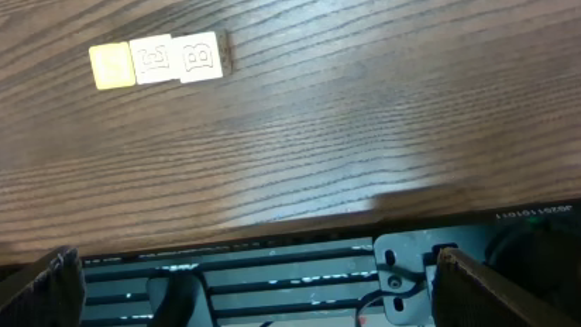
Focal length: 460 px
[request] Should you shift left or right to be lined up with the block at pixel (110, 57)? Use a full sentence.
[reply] To center on the block at pixel (110, 57), the arm must translate left.
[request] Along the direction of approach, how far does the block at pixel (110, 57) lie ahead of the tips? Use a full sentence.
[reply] In the gripper's forward direction, the gap from the tips to the block at pixel (110, 57) measures 22.4 centimeters.
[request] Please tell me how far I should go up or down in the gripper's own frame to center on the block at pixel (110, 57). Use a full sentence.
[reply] The gripper's vertical error to the block at pixel (110, 57), expressed in its own frame, is 2.8 centimeters down.
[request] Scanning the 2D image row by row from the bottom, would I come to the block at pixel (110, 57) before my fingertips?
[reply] No.
